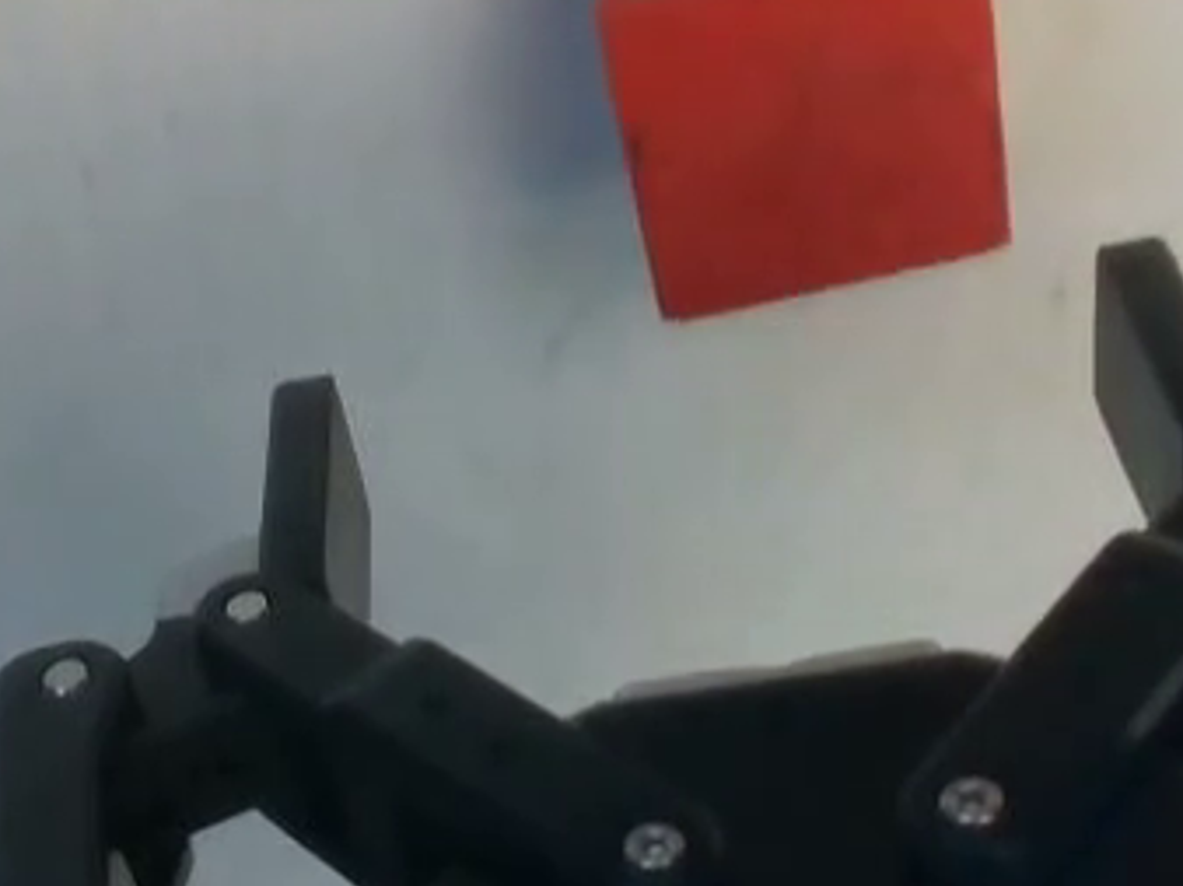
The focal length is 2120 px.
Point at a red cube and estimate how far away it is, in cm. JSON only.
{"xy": [792, 50], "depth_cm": 27.8}
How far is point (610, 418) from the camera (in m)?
0.372
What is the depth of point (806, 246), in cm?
29.9
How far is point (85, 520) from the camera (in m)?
0.383
